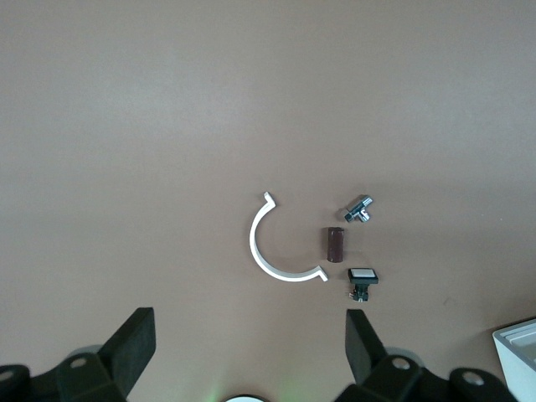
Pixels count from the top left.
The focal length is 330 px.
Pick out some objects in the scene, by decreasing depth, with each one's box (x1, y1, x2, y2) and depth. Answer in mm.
- black plastic part: [348, 269, 379, 302]; 620 mm
- white curved plastic piece: [250, 192, 327, 282]; 617 mm
- dark brown cylinder: [327, 227, 344, 263]; 594 mm

